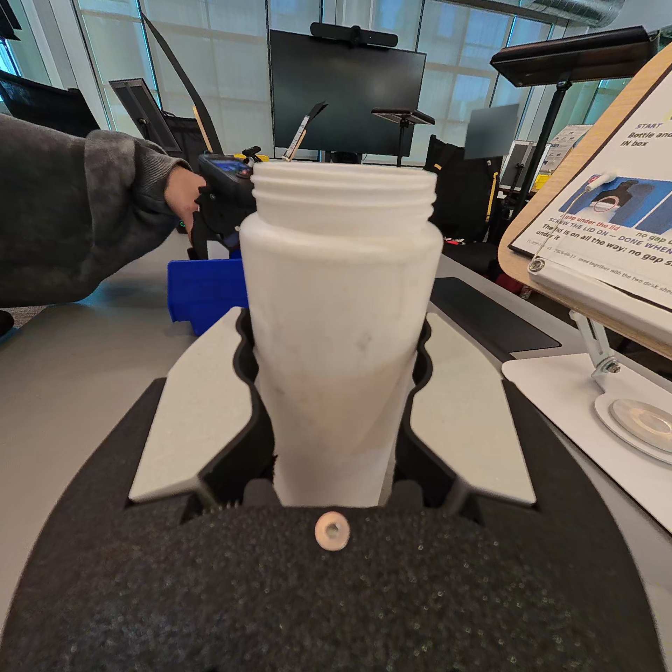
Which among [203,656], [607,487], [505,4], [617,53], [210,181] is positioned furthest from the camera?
[505,4]

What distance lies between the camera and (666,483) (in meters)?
0.218

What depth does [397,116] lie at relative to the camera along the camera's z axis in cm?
155.3

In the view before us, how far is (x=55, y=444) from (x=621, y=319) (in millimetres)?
423

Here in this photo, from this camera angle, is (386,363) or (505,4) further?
(505,4)

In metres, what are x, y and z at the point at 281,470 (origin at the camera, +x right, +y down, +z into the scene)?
(-0.027, 0.067, 0.141)

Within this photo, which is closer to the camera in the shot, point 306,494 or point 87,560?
point 87,560

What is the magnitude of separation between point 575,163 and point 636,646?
0.353 meters

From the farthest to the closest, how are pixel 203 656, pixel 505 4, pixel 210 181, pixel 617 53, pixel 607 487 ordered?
pixel 505 4
pixel 617 53
pixel 210 181
pixel 607 487
pixel 203 656

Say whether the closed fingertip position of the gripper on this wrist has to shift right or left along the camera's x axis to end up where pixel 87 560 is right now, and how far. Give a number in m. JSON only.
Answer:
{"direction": "left", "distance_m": 0.042}

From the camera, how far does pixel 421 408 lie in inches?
3.06

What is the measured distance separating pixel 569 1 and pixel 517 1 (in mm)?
632

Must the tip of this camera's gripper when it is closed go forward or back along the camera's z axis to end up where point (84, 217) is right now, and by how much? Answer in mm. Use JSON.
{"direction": "forward", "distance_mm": 198}

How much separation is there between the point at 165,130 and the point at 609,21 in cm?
623.5

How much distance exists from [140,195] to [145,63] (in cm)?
533.8

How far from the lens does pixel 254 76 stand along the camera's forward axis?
3986 mm

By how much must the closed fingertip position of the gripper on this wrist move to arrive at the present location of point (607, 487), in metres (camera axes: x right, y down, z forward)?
(0.210, 0.128, 0.075)

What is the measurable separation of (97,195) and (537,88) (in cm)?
689.4

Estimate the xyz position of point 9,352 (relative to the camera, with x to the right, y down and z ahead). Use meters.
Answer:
(-0.360, 0.018, 0.311)

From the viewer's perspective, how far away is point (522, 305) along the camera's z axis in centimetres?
49.3

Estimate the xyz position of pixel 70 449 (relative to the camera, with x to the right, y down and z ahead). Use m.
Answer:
(-0.206, 0.088, 0.219)

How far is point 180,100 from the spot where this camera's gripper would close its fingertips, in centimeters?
554.4

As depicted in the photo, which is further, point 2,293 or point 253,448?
point 2,293

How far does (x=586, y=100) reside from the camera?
14.593 ft

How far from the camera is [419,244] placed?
0.080m

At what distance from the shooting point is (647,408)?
276 millimetres

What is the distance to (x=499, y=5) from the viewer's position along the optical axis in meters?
3.884
